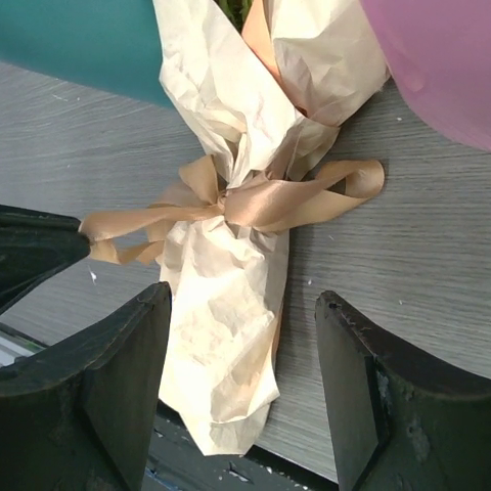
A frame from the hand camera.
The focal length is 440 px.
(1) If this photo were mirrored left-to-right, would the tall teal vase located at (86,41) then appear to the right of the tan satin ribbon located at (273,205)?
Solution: yes
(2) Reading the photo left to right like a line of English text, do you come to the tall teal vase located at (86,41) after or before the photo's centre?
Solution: before
